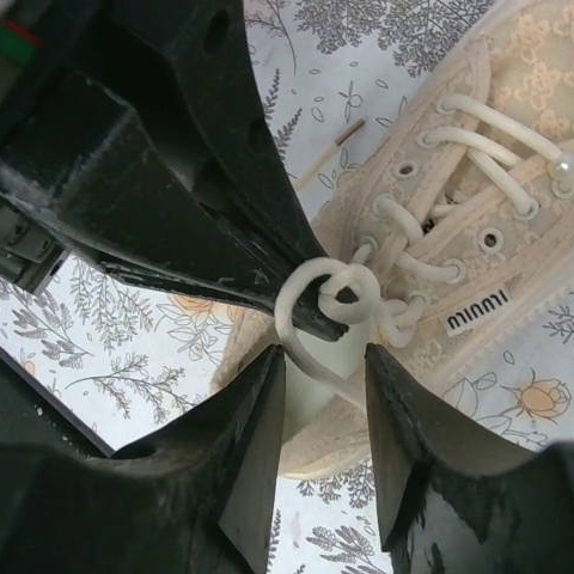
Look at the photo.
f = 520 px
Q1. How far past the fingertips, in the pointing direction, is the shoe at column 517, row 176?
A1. About 60 mm

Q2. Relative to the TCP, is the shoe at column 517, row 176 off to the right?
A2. Yes

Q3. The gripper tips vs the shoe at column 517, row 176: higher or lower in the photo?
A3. Lower

